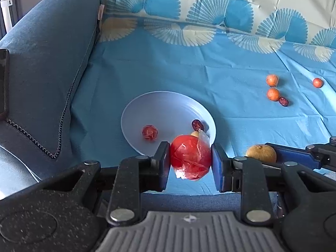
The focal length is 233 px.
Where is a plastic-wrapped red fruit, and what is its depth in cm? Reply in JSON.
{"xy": [191, 157], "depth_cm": 13.4}
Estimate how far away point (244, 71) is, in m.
0.714
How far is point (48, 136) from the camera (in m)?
0.309
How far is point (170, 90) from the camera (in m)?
0.581
